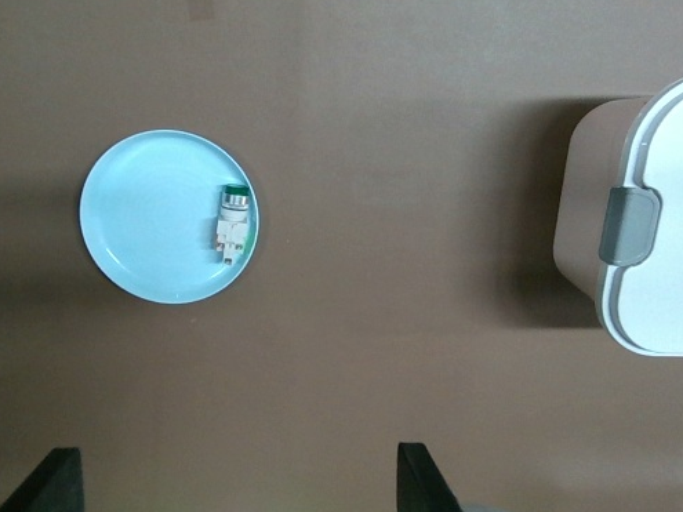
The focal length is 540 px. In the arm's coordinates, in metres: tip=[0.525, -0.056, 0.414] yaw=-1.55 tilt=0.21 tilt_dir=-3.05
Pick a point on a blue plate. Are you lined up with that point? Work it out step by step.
Blue plate: pixel (151, 193)
Spot straight below the gripper: (259, 195)
Error right in the picture ≈ -0.114 m
Error up in the picture ≈ 0.005 m
Picture right, in the arm's axes = (cos(yaw), sin(yaw)) = (cos(-1.55), sin(-1.55)) = (0.021, -1.000)
Picture up, in the arm's axes = (-sin(yaw), cos(yaw)) = (1.000, 0.021)
Move = error right * picture right + error up * picture up = -0.114 * (0.021, -1.000) + 0.005 * (1.000, 0.021) = (0.003, 0.114) m
Goal = tip + move = (0.525, -0.056) + (0.003, 0.114) = (0.528, 0.058) m
Length of the move = sqrt(0.003^2 + 0.114^2) = 0.114 m
Lined up (within 0.02 m)? 0.114 >= 0.02, so no
